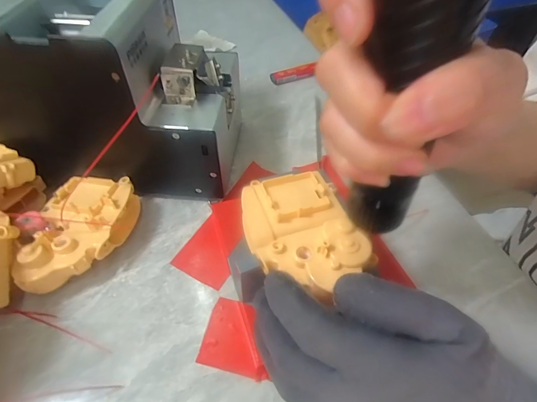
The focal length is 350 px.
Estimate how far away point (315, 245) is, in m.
0.218
